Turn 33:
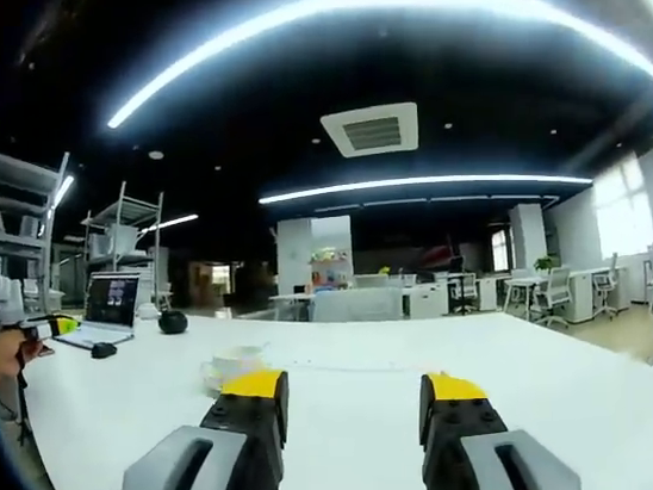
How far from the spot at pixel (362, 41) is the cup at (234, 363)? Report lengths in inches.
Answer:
Approximately 82.0 inches.
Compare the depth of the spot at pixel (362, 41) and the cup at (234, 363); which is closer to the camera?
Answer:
The cup at (234, 363).
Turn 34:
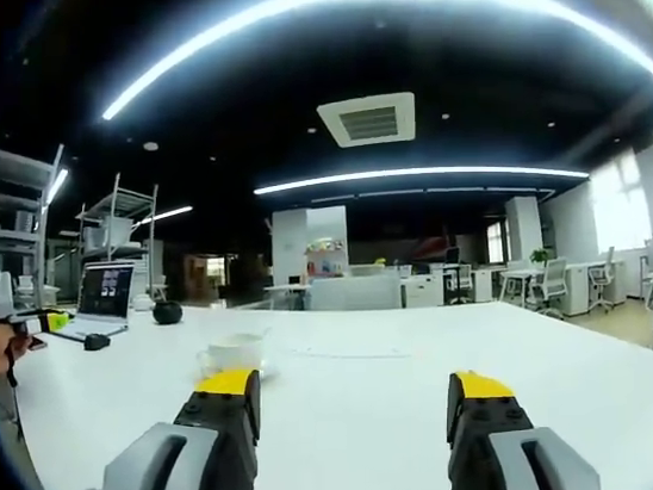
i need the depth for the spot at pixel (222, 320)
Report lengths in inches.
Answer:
Approximately 37.7 inches.
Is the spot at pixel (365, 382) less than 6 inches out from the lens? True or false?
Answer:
False.
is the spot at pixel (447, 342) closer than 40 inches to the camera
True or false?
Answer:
True.
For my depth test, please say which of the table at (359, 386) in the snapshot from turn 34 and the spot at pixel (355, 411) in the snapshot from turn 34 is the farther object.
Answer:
The table at (359, 386) in the snapshot from turn 34.
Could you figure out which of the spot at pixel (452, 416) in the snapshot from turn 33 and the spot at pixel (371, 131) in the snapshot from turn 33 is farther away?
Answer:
The spot at pixel (371, 131) in the snapshot from turn 33.
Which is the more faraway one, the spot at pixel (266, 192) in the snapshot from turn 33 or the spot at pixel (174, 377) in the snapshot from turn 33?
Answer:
The spot at pixel (266, 192) in the snapshot from turn 33.
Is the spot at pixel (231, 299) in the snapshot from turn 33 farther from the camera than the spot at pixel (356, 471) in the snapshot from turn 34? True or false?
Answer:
True.
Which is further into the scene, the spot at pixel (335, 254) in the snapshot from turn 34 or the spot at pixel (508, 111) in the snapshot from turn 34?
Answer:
The spot at pixel (335, 254) in the snapshot from turn 34.
